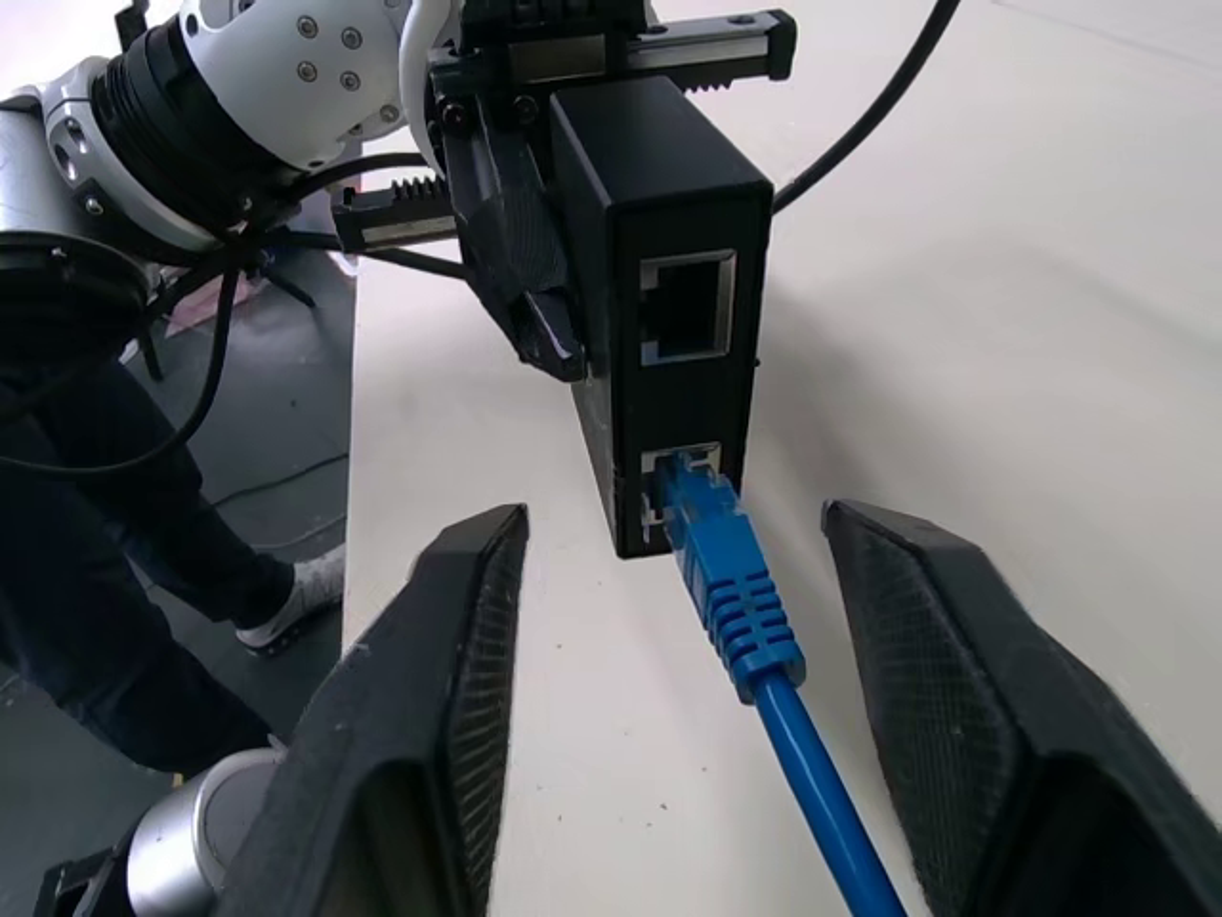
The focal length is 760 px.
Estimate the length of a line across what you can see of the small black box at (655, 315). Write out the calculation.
True span ≈ 2.8 cm
Endpoints: (579, 322), (761, 306)
Apparent span = sqrt((761 - 579)^2 + (322 - 306)^2) = 183 px
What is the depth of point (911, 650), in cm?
7.5
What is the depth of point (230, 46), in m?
0.197
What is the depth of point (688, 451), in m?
0.123
